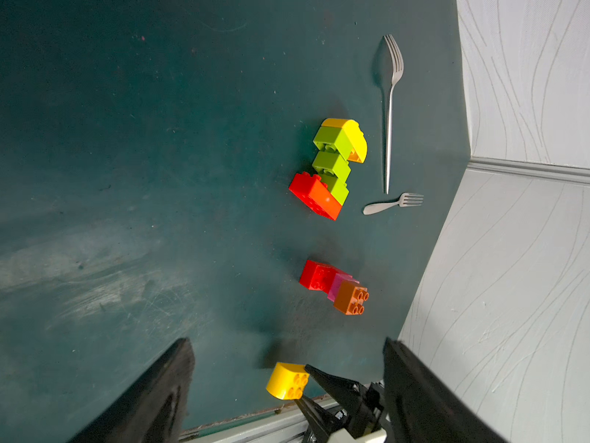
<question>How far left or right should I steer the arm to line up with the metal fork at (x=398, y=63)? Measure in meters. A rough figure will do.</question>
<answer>0.15 right</answer>
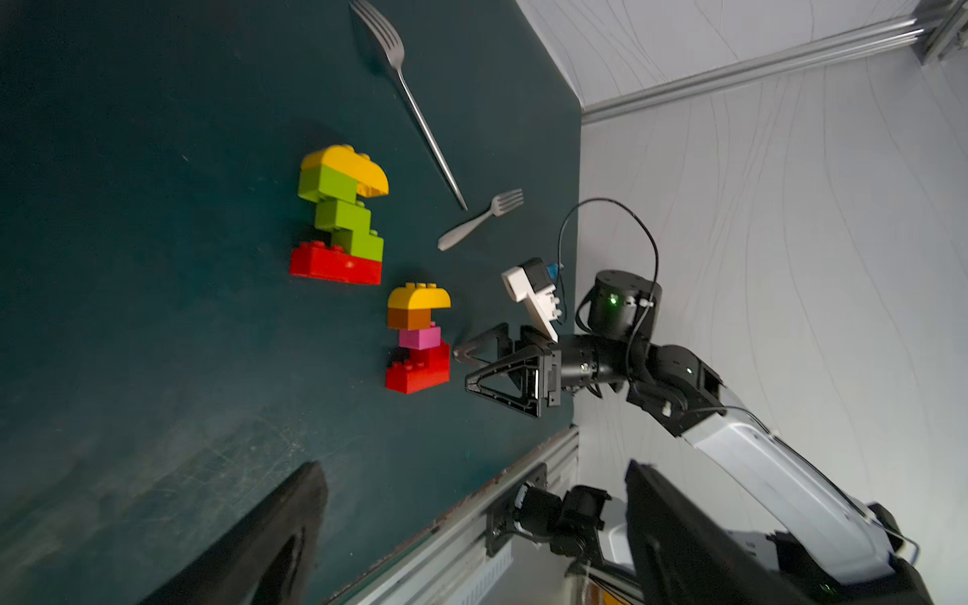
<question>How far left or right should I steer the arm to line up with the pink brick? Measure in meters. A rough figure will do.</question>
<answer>0.06 left</answer>
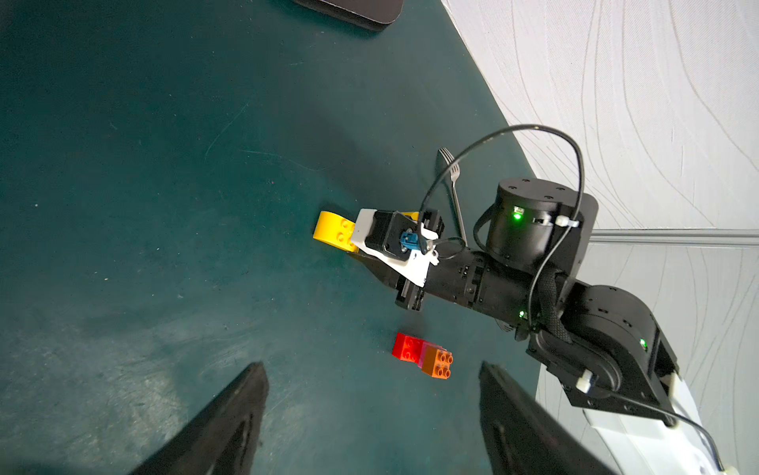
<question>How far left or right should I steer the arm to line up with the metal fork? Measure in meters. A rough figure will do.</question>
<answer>0.12 right</answer>
